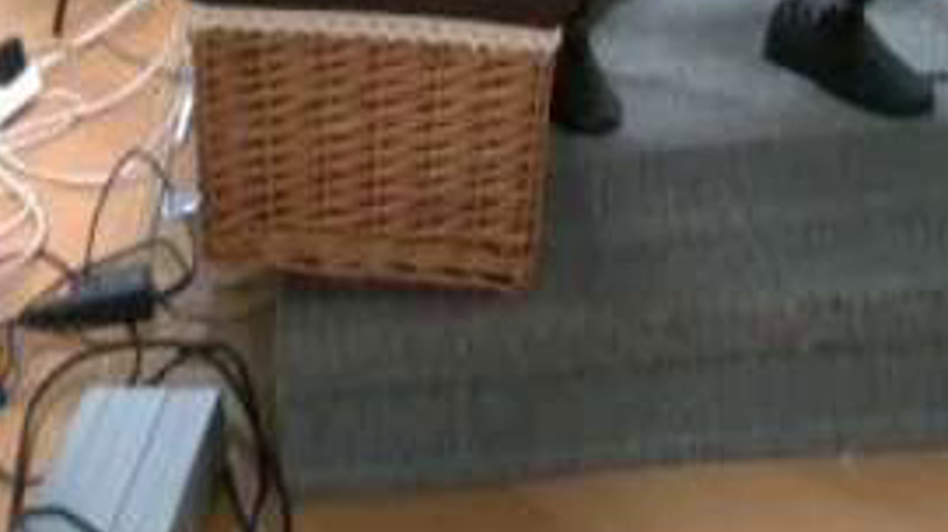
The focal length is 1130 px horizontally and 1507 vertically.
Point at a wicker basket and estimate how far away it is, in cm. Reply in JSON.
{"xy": [372, 145], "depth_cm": 94.4}
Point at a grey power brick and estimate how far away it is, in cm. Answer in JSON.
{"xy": [138, 460], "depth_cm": 97.7}
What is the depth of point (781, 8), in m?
1.297
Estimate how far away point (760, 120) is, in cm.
119.7
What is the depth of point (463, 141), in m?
0.941
